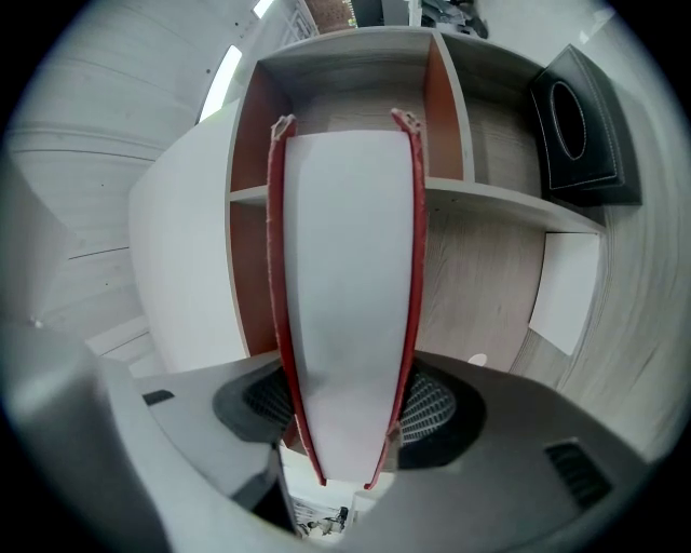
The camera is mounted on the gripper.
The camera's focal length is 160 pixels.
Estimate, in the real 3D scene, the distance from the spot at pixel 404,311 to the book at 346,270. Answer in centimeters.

Just about 2.9 cm.

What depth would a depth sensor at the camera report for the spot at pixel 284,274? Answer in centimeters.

Its depth is about 6.2 cm.

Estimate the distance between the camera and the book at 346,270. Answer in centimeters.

Approximately 6.0 cm.

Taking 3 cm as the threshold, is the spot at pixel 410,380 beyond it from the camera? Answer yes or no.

Yes

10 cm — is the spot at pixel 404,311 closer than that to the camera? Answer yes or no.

Yes

